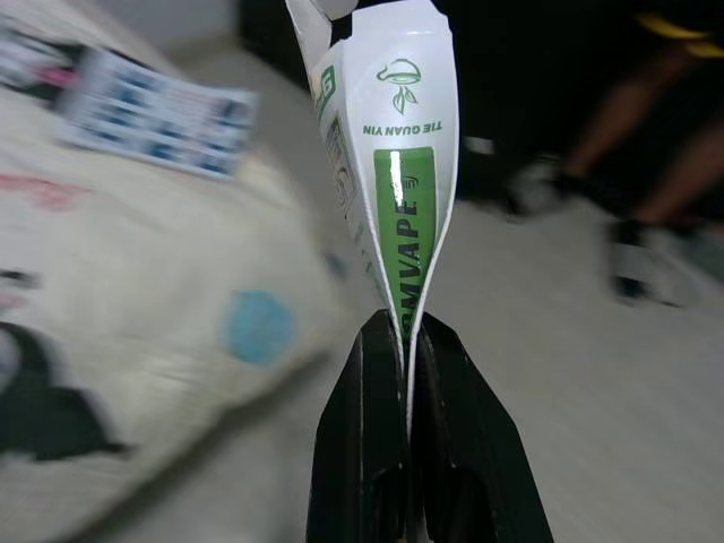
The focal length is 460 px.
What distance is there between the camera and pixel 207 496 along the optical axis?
2.619 feet

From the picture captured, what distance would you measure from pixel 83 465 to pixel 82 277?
168 millimetres

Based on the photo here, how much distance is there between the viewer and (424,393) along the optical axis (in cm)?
7.8

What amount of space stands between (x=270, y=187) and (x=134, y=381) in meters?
0.258

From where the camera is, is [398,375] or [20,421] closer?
[398,375]

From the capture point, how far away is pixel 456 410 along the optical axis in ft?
0.233

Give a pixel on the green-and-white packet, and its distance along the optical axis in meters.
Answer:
(390, 158), 0.115 meters

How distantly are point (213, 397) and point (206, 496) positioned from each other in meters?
0.428

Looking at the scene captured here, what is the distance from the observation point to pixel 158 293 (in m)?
0.444

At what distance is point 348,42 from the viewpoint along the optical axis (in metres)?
0.124

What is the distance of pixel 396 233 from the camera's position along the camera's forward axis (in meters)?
0.109

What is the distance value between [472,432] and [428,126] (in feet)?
0.257

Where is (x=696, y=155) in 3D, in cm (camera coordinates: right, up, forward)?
(71.5, 23.8, 97.5)

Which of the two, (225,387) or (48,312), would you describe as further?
(225,387)

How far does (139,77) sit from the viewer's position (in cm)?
56.8

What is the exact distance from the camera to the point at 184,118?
558mm

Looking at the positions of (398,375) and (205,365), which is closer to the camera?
(398,375)

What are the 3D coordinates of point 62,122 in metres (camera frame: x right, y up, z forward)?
(-0.342, 0.164, 0.518)
